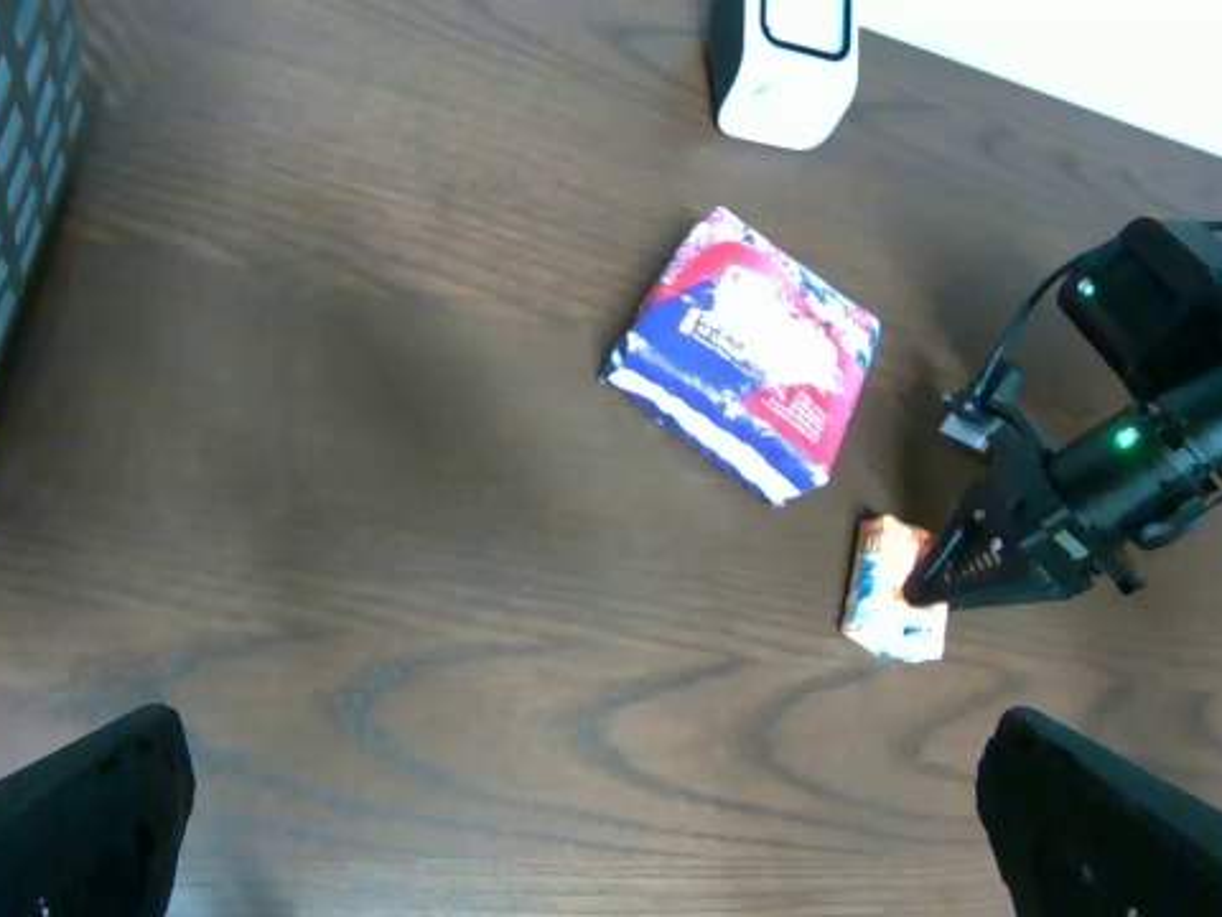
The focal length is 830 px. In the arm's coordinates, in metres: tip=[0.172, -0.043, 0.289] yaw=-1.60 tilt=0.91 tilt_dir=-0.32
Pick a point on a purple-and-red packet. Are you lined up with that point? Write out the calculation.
Purple-and-red packet: pixel (739, 360)
Where the gripper would land, going straight down: (335, 794)
Offset right in the picture ≈ 0.186 m
Offset up in the picture ≈ 0.227 m
Picture right, in the arm's axes = (cos(yaw), sin(yaw)) = (cos(-1.60), sin(-1.60)) = (-0.029, -1.000)
Picture up, in the arm's axes = (-sin(yaw), cos(yaw)) = (1.000, -0.029)
Move = offset right · picture right + offset up · picture up = 0.186 · (-0.029, -1.000) + 0.227 · (1.000, -0.029) = (0.222, -0.193) m
Goal = tip + move = (0.172, -0.043) + (0.222, -0.193) = (0.394, -0.236) m
Length of the move = √(0.222² + (-0.193)²) = 0.294 m
Lined up (within 0.02 m)? 0.294 ≥ 0.02, so no
